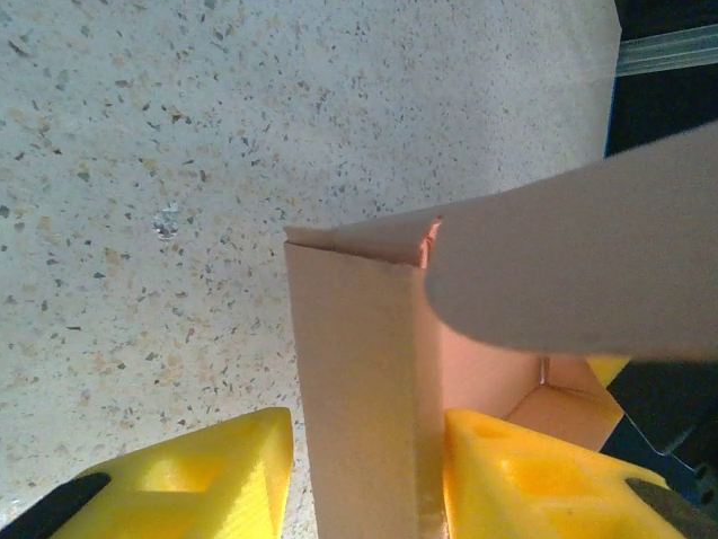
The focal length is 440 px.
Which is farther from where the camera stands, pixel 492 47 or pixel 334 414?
pixel 492 47

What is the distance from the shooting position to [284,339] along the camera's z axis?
0.18 m

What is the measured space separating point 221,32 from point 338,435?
0.420ft

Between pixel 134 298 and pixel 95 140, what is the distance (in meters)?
0.04

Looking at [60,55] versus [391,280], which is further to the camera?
[60,55]

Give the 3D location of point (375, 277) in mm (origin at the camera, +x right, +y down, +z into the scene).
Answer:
(3, 1, 77)

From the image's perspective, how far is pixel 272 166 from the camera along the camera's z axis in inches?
6.42

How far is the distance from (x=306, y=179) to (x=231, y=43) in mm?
55

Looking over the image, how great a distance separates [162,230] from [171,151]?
0.02 meters

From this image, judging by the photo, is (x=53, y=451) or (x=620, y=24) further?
(x=620, y=24)

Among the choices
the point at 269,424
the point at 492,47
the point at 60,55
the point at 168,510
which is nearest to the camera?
the point at 168,510

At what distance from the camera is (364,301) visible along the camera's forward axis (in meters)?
0.08

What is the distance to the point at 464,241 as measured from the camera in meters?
0.07

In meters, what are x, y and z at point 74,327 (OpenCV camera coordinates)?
(-0.076, 0.016, 0.116)

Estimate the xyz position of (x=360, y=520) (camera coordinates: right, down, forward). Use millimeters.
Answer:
(0, 57, 99)

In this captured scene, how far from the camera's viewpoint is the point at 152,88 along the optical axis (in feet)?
0.41

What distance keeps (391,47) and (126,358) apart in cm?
17.9

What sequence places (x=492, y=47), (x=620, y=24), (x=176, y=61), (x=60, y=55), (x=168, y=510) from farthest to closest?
(x=620, y=24) > (x=492, y=47) > (x=176, y=61) > (x=60, y=55) > (x=168, y=510)

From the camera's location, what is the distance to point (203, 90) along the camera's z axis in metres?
0.14

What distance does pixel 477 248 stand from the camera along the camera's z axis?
0.205ft

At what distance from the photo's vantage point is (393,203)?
229mm

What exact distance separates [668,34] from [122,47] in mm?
794

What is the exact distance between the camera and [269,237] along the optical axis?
0.17 m
